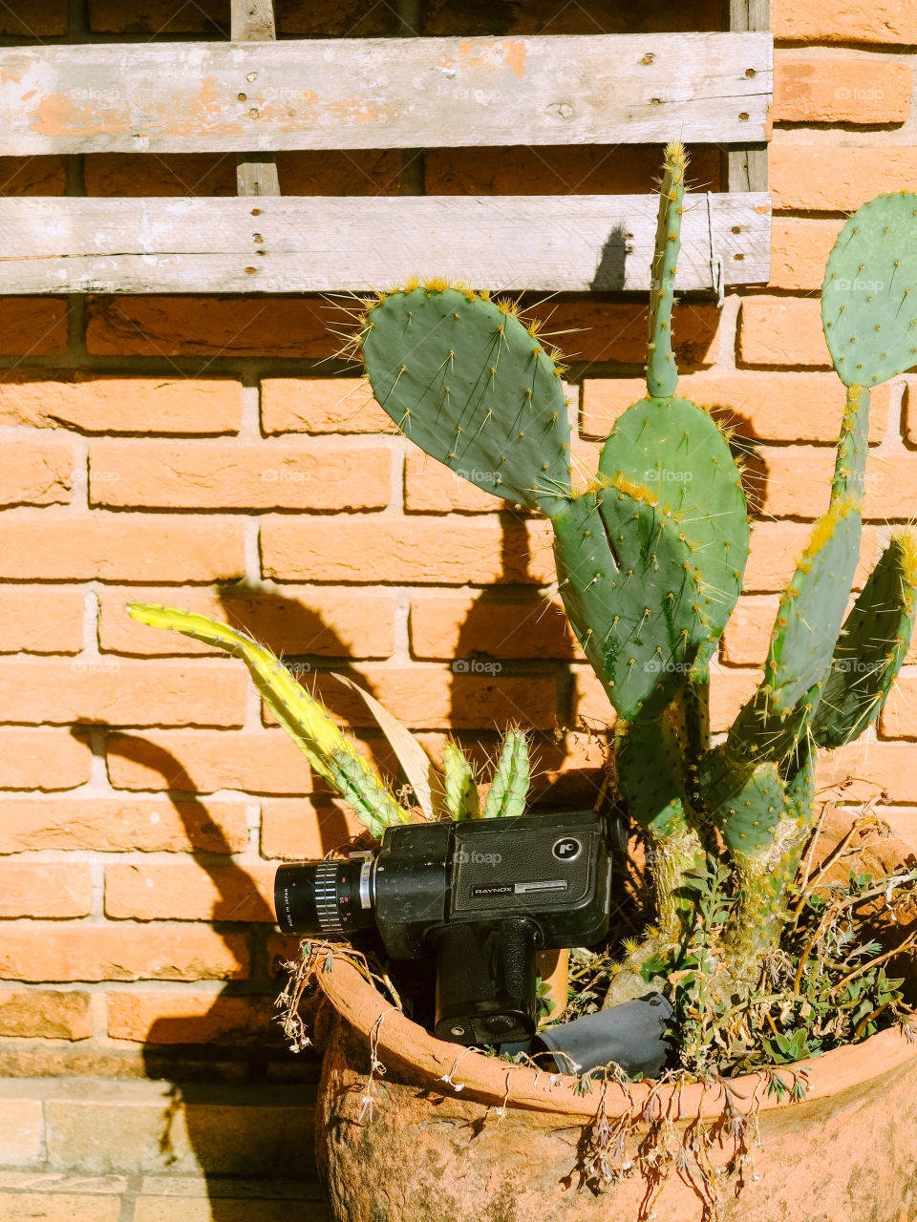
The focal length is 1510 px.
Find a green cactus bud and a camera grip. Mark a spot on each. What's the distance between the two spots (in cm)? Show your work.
Green cactus bud: pixel (667, 275), depth ≈ 95.5 cm
Camera grip: pixel (487, 980), depth ≈ 91.7 cm
Gap across the image ≈ 45.0 cm
Depth gap = 95.5 - 91.7 = 3.8 cm
Total distance = √(gap across the image² + depth gap²) = √(45.0² + 3.8²) = 45.2 cm
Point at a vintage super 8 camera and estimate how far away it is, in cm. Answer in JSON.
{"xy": [465, 908], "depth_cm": 94.3}
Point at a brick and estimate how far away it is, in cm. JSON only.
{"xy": [745, 404], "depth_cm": 119.0}
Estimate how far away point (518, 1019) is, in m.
0.909
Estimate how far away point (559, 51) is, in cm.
107.2
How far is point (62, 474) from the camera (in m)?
1.219
